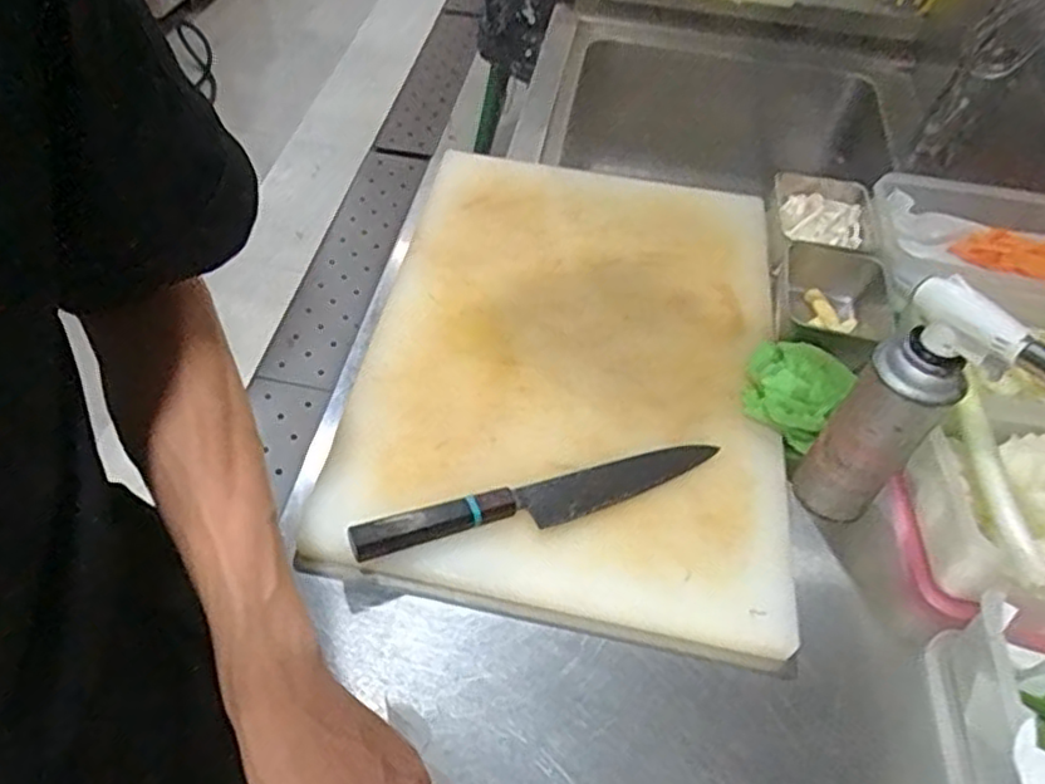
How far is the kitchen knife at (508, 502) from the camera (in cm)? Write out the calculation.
Opposite edges: (349, 544), (716, 453)
True size across the line of sight ≈ 31.6 cm
Size in the image = √((716 - 349)² + (544 - 453)²) = 378 px
Focal length ≈ 770 px
Depth = focal length · true size / size in the image = 770 · 31.6 / 378 = 64.4 cm
